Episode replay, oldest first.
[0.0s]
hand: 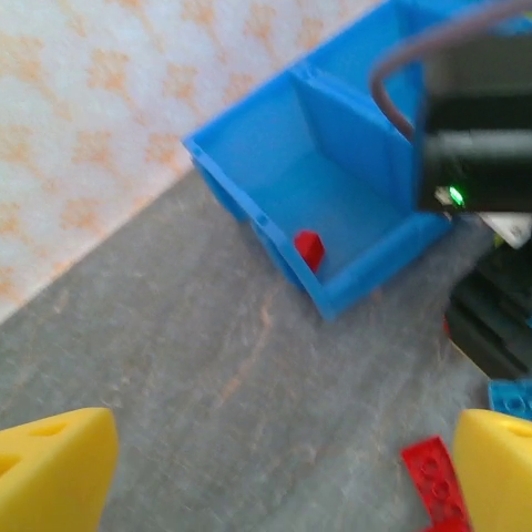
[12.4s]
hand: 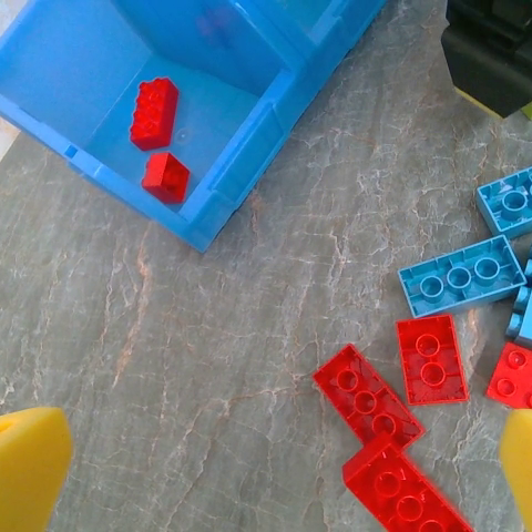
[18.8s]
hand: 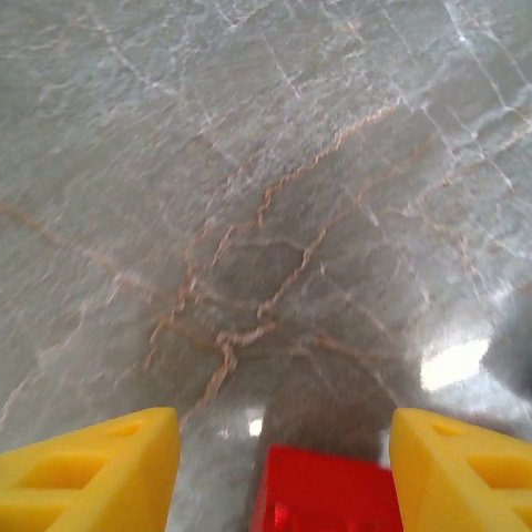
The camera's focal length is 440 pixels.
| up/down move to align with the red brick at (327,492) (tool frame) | 1.4 centimetres down |
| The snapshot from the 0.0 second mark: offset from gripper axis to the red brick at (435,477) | 10.7 centimetres to the right, 19.3 centimetres down |
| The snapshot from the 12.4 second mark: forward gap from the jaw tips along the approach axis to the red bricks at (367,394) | 12.9 centimetres |
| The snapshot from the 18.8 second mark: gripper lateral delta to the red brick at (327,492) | 1.0 centimetres to the right |
